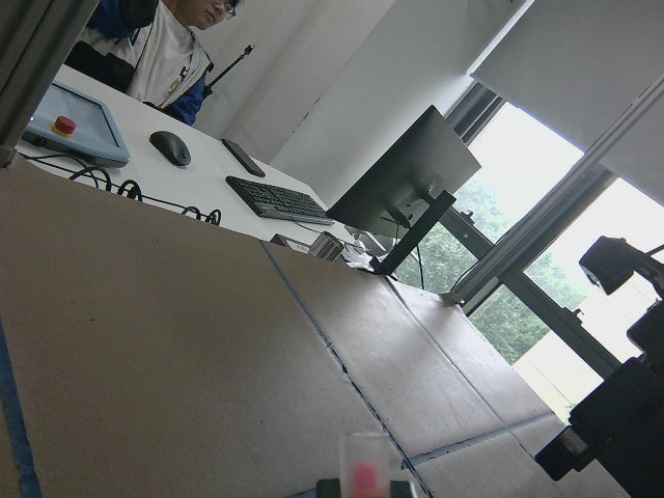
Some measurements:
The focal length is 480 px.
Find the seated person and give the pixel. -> (x=167, y=47)
